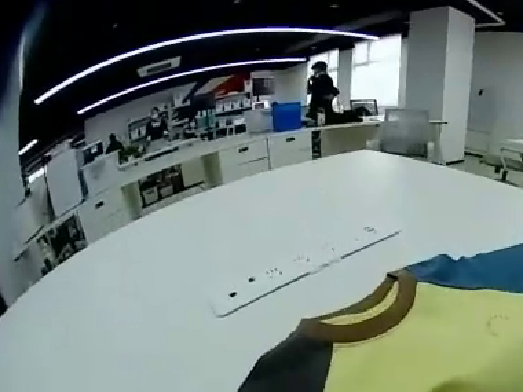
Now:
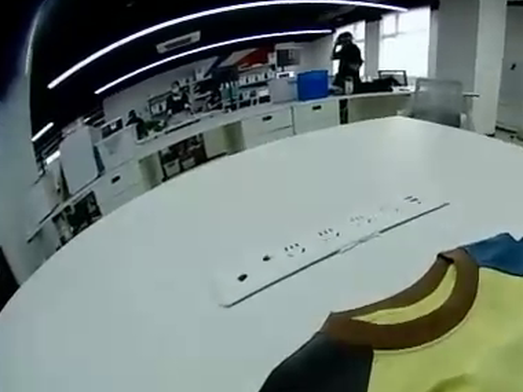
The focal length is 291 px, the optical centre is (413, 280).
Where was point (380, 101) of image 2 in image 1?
[351, 131]
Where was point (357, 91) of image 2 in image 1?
[328, 122]
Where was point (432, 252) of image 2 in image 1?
[384, 272]
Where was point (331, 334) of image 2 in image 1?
[302, 334]
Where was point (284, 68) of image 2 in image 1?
[259, 97]
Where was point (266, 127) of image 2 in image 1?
[242, 158]
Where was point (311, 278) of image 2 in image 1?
[287, 295]
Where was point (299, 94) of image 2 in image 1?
[273, 125]
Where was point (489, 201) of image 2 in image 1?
[436, 228]
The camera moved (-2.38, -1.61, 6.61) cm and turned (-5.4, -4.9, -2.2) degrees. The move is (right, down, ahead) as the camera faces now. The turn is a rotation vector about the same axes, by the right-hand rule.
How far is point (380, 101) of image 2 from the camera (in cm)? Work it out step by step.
In image 1: (351, 131)
Lens distortion: too large to triangulate
Depth ≈ 228.6 cm
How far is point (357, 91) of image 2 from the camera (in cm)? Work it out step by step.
In image 1: (328, 122)
Lens distortion: too large to triangulate
Depth ≈ 206.5 cm
